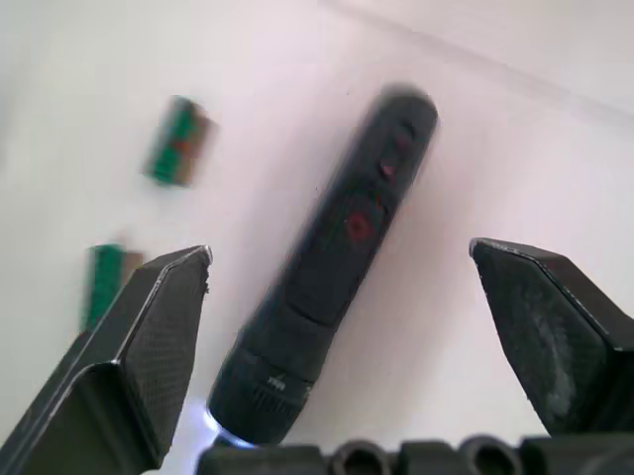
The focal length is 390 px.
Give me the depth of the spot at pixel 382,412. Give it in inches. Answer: Approximately 6.2 inches.
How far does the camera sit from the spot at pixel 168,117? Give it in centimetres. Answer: It's about 20.4 centimetres away.
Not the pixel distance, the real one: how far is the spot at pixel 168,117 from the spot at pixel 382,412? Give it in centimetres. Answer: Around 17.8 centimetres.
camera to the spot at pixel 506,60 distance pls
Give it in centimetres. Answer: It's roughly 19.2 centimetres from the lens.
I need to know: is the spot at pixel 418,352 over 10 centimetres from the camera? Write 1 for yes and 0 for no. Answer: 1
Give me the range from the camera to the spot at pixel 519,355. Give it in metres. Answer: 0.082 metres.
